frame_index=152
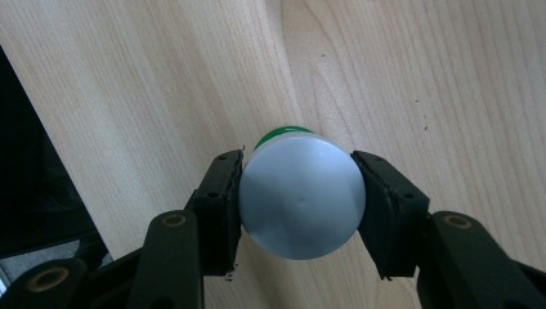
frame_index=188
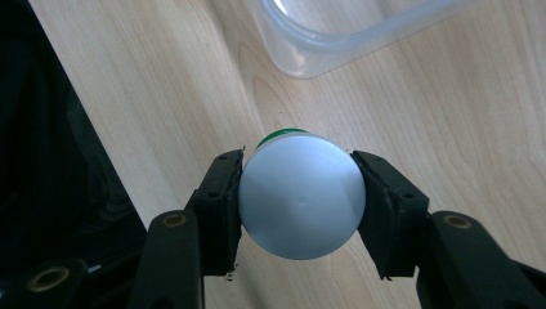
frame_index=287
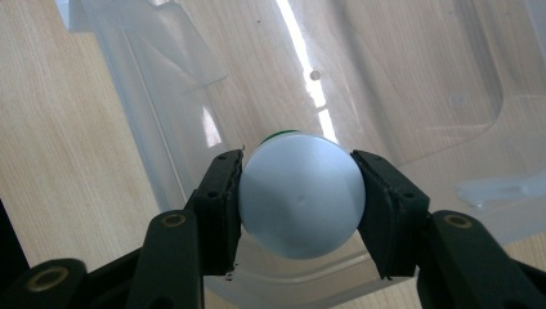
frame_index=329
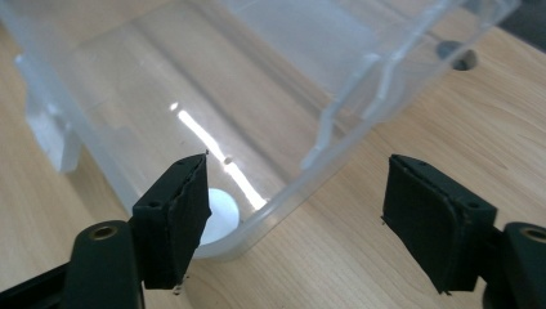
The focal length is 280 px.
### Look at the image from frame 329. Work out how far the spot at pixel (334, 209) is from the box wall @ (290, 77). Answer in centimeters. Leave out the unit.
15.4

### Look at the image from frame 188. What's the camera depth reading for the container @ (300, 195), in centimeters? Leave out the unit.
8.4

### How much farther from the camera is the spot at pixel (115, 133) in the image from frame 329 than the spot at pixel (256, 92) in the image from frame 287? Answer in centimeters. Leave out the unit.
9.8

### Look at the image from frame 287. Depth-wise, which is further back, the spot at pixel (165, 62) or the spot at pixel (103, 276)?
spot at pixel (165, 62)

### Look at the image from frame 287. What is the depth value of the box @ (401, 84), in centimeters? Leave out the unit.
17.6

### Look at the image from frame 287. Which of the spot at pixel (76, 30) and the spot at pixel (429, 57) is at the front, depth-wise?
spot at pixel (76, 30)

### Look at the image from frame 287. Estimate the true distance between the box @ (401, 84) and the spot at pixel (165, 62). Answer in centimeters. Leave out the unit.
15.0

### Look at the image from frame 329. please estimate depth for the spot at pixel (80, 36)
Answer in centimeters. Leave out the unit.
33.7

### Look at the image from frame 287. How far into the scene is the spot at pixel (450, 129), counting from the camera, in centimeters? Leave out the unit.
17.7

